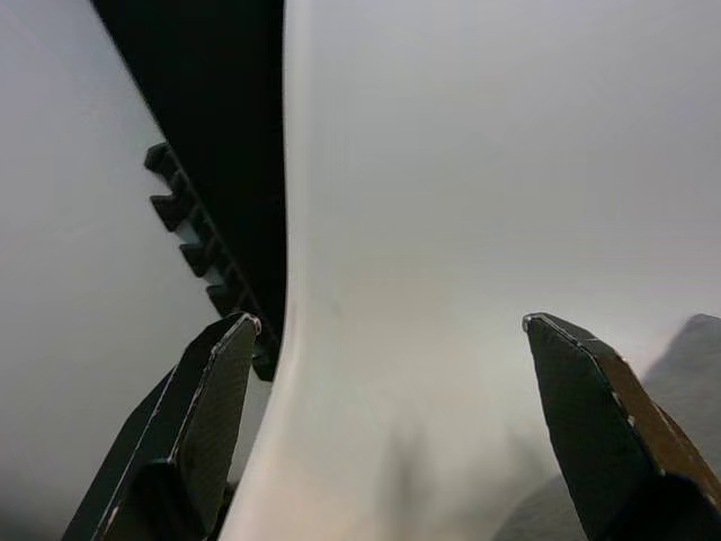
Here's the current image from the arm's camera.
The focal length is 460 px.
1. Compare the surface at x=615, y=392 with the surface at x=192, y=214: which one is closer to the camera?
the surface at x=615, y=392
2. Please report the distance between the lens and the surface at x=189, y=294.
492 millimeters
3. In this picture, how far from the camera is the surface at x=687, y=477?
64 millimeters
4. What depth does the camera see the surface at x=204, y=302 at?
502 millimeters
